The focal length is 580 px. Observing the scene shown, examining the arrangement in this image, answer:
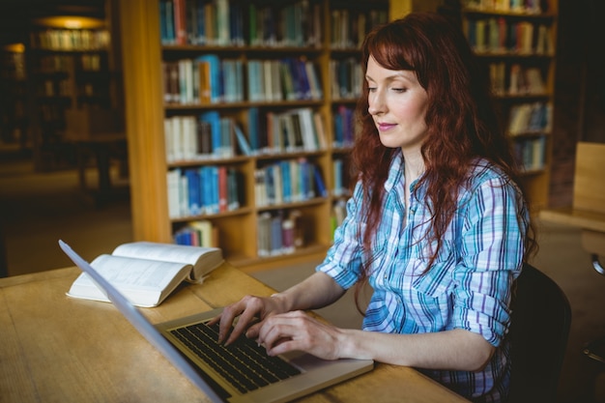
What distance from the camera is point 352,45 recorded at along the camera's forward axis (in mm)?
4230

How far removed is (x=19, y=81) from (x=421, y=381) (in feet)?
40.3

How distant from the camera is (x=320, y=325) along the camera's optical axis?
998 millimetres

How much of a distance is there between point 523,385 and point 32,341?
0.98 metres

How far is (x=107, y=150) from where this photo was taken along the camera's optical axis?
656 cm

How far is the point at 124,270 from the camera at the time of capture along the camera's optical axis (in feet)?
4.63

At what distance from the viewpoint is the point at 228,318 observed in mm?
1114

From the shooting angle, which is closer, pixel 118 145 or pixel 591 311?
pixel 591 311

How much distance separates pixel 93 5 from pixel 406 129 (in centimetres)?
980

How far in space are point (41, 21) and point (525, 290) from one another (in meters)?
11.0

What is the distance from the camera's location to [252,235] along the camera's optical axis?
3.99 metres

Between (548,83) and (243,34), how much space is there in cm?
332

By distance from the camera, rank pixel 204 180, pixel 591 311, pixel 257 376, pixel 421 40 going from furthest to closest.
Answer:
pixel 204 180
pixel 591 311
pixel 421 40
pixel 257 376

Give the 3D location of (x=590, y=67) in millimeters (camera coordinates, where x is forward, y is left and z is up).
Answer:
(5727, -2843, 1328)

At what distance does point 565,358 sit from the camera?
261 cm

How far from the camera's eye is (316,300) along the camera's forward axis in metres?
1.35

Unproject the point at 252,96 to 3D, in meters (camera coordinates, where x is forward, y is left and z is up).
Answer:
(3.86, 0.33, 0.70)

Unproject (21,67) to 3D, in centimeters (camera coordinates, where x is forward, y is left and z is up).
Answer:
(1185, 574, 275)

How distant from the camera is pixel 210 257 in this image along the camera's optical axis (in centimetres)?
150

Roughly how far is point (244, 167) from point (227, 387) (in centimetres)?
314

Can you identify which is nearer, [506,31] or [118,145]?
[506,31]

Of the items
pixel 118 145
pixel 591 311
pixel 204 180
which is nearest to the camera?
pixel 591 311

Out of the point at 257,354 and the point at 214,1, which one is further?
the point at 214,1
